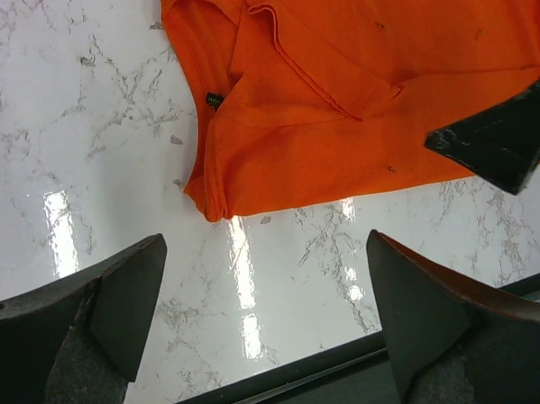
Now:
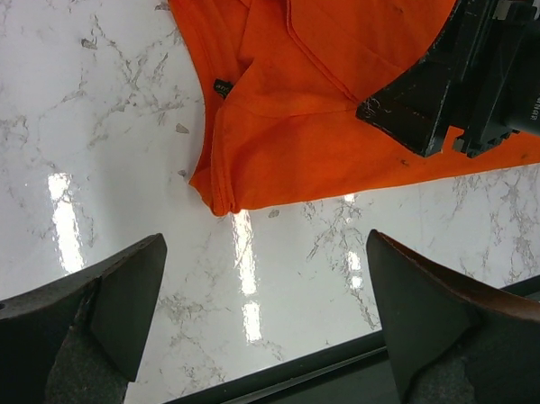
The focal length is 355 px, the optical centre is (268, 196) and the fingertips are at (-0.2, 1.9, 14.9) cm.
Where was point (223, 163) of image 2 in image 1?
[215, 171]
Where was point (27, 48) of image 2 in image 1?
[29, 66]
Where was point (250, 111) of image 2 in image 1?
[240, 122]
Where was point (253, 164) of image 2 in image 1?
[245, 172]
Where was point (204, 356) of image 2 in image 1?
[200, 361]
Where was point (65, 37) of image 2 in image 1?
[65, 56]
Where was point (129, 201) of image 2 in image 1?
[126, 209]
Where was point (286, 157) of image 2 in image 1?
[276, 165]
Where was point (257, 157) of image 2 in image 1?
[248, 166]
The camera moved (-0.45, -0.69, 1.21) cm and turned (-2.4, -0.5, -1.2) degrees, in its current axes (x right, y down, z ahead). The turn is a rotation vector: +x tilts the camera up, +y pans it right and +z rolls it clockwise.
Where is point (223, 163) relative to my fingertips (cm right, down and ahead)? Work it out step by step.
In image 1: (215, 171)
Lens distortion: small
With the camera's turn undone = (215, 171) rotated by (2.4, 0.5, 1.2) degrees = (219, 155)
Parallax in y = 155 − 163 = -8 px, too small to triangulate
Depth ≈ 25.4 cm
Right of the camera = (x − centre x) × depth ÷ focal length = (223 − 268) × 25.4 ÷ 355 = -3.2 cm
Down from the camera = (y − centre y) × depth ÷ focal length = (163 − 196) × 25.4 ÷ 355 = -2.4 cm
From the fingertips = (right, down, depth) − fingertips = (-3.2, -2.4, 25.4) − (-0.2, 1.9, 14.9) = (-3.0, -4.3, 10.5) cm
Would the fingertips close on that exact spot? no
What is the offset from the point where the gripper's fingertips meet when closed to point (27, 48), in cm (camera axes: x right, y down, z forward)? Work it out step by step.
In image 1: (29, 66)
Lens distortion: small
With the camera's turn undone = (29, 66) rotated by (2.4, 0.5, 1.2) degrees = (32, 45)
Parallax in x = 32 − 27 = 5 px, too small to triangulate
Depth ≈ 23.2 cm
Right of the camera ≈ -16.0 cm
Down from the camera ≈ -9.9 cm
From the fingertips = (right, down, depth) − fingertips = (-16.0, -9.9, 23.2) − (-0.2, 1.9, 14.9) = (-15.8, -11.8, 8.3) cm
Would the fingertips close on that exact spot? no
